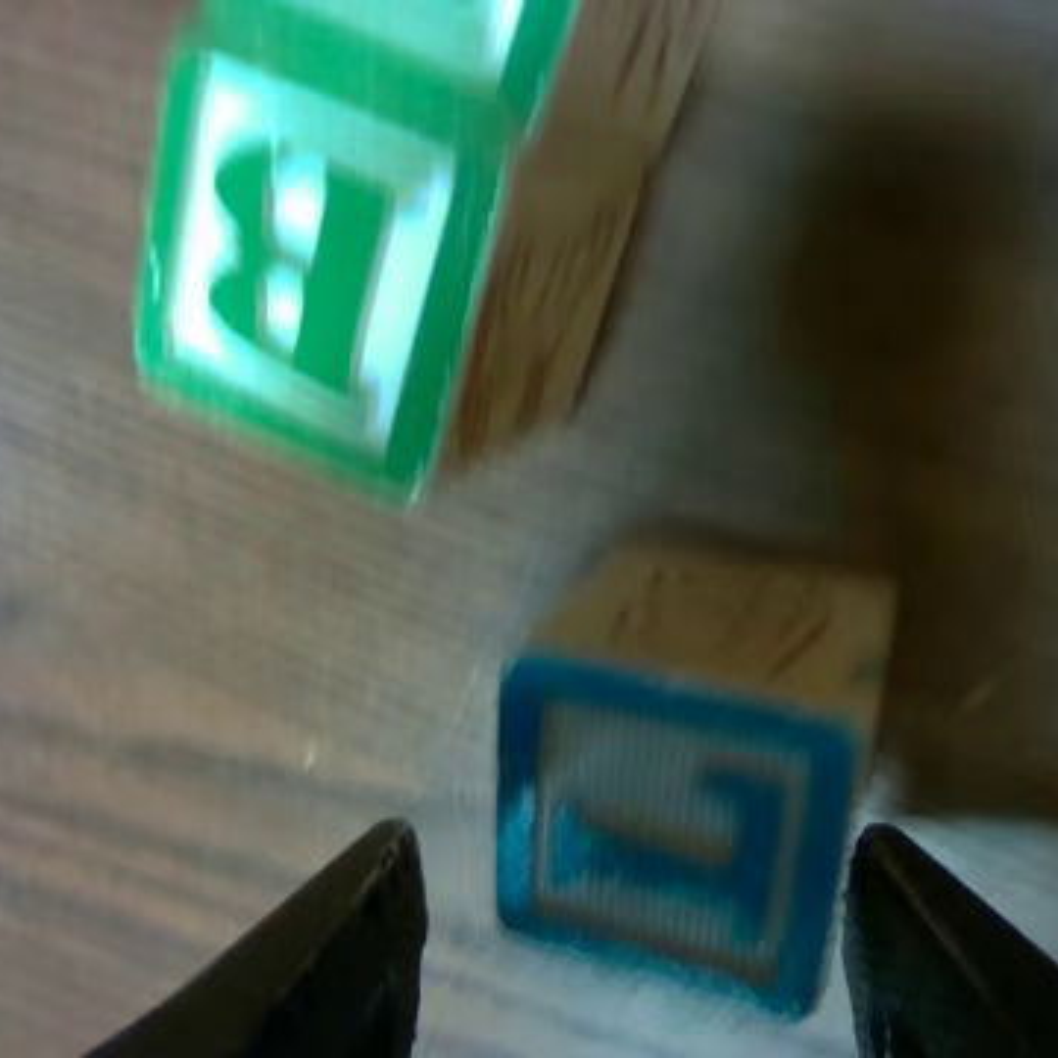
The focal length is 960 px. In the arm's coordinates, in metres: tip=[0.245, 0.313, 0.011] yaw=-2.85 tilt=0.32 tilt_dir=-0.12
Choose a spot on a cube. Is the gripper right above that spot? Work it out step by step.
Cube: pixel (692, 686)
Spot straight below the gripper: (627, 874)
Gap right in the image ≈ 0.009 m
Gap up in the image ≈ 0.027 m
Image right, in the arm's axes = (cos(yaw), sin(yaw)) = (cos(-2.85), sin(-2.85)) = (-0.958, -0.287)
Image up, in the arm's axes = (-sin(yaw), cos(yaw)) = (0.287, -0.958)
Move = gap right × image right + gap up × image up = 0.009 × (-0.958, -0.287) + 0.027 × (0.287, -0.958) = (-0.001, -0.028) m
New position = tip + move = (0.245, 0.313) + (-0.001, -0.028) = (0.244, 0.285) m
Distance to move = √((-0.001)² + (-0.028)²) = 0.028 m
Lined up (within 0.02 m)? 0.028 ≥ 0.02, so no
